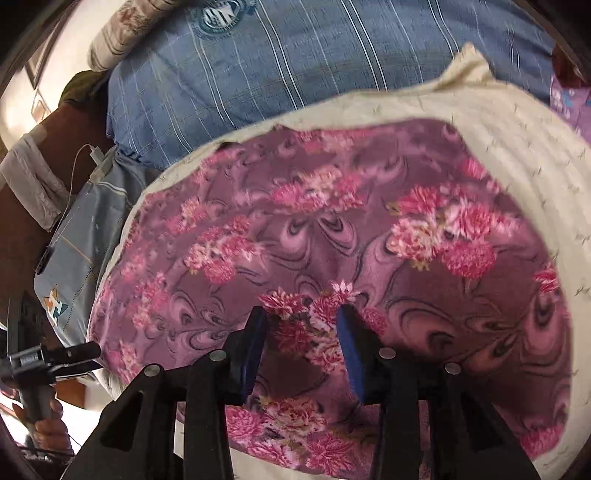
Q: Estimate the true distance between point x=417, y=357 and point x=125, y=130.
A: Approx. 0.751 metres.
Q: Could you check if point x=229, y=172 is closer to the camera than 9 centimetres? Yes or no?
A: No.
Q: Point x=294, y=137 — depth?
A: Approx. 0.202 metres.
